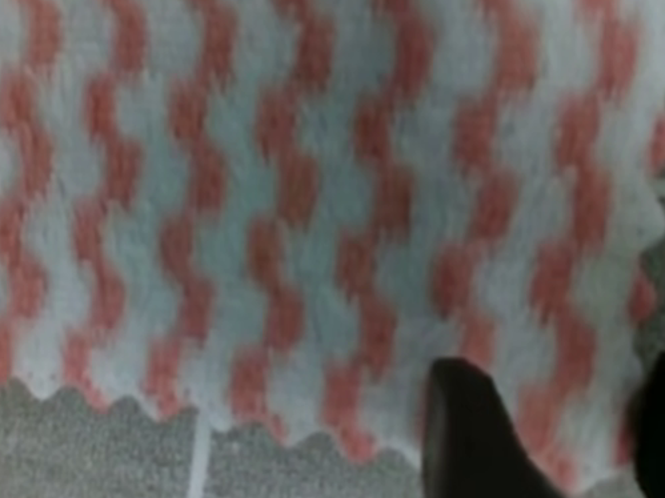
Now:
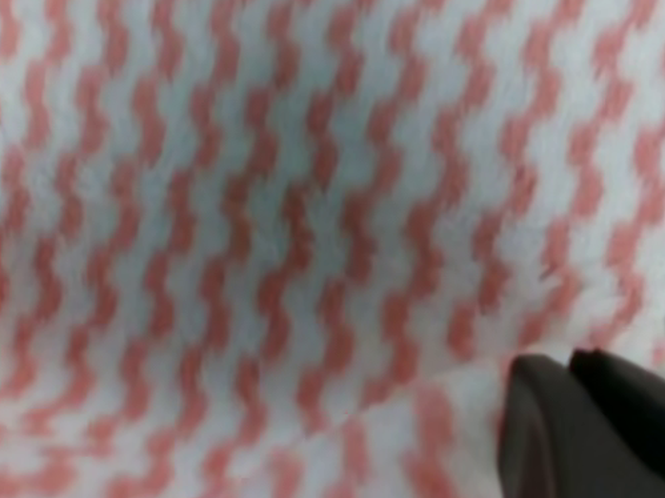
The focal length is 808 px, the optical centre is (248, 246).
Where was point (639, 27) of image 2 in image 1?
out of view
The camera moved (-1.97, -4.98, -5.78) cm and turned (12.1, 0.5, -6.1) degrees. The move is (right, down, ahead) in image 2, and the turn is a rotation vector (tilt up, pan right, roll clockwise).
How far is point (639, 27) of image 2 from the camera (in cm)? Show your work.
In image 1: out of view, so can't triangulate
Depth ≈ 17.8 cm
